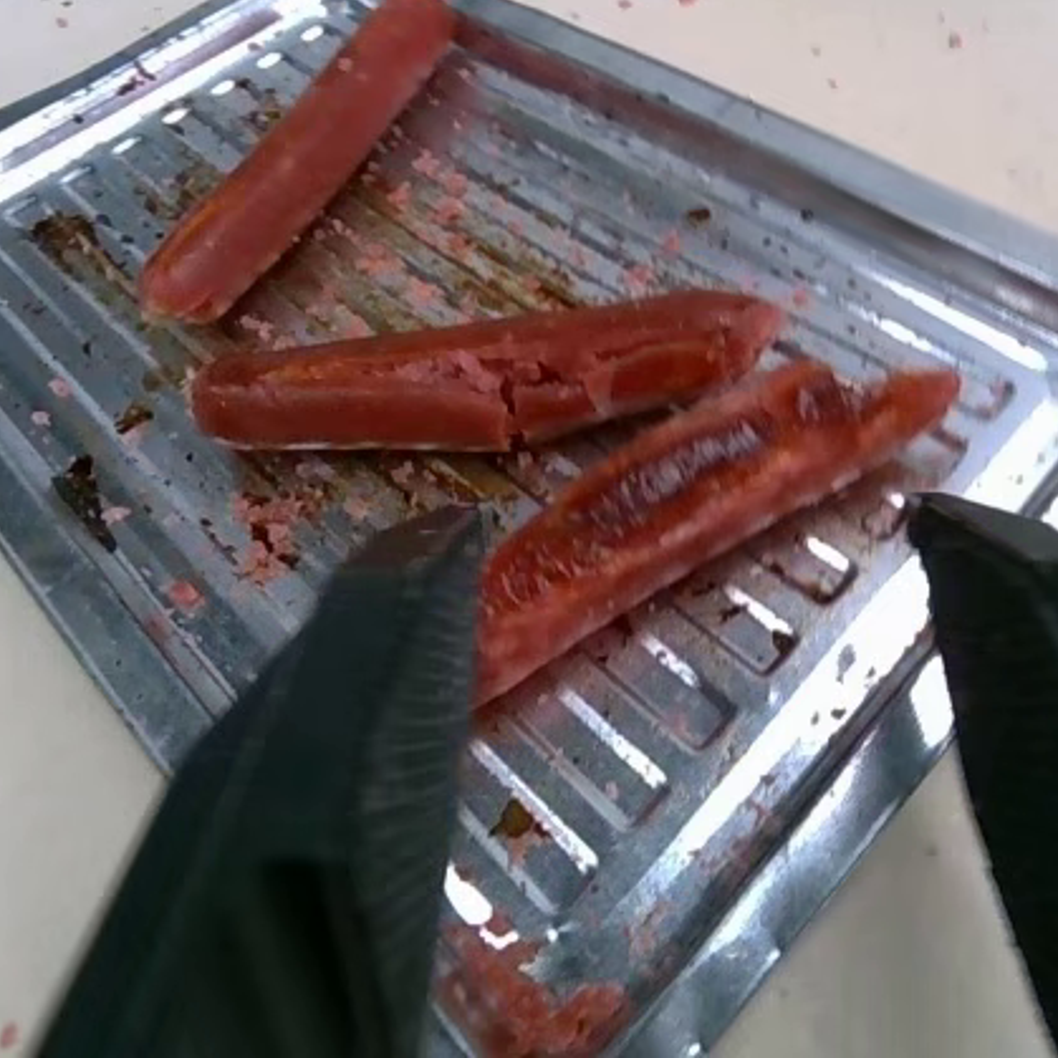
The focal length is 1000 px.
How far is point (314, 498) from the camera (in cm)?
15.4
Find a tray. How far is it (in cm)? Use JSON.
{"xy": [672, 794], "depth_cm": 12.1}
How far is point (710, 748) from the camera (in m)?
0.123
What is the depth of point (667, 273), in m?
0.169
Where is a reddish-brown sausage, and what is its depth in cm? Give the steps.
Location: (246, 225)
Opposite edges: (268, 132), (334, 191)
Apparent size = √((334 − 268)² + (191 − 132)²) = 89 px
Real size ≈ 1.6 cm
Distance from the camera = focal length × real size ÷ apparent size = 1000 × 1.6 ÷ 89 = 18.0 cm
